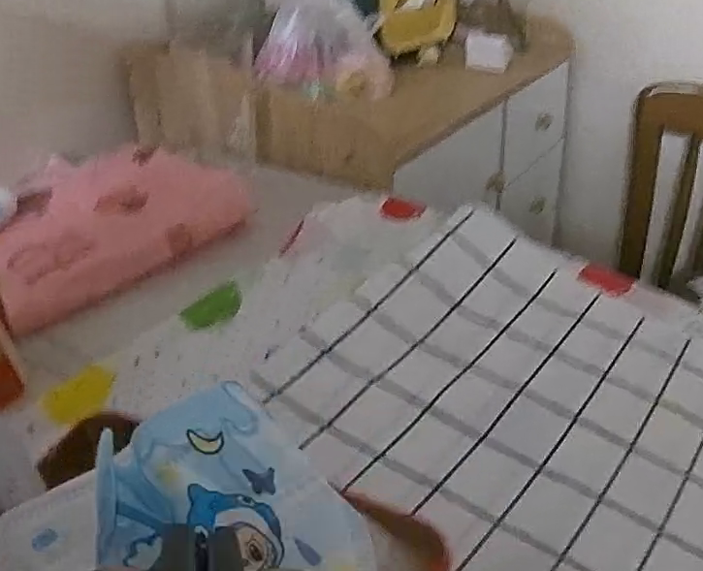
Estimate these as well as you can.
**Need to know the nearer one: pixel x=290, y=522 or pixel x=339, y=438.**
I'd say pixel x=290, y=522.

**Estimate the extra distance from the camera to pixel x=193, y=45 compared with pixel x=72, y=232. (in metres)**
About 0.141 metres further away.

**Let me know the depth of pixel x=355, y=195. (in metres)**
Maybe 0.661 metres.

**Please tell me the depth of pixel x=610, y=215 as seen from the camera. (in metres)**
About 1.194 metres from the camera.

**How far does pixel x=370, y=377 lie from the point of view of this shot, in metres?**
Depth: 0.442 metres.

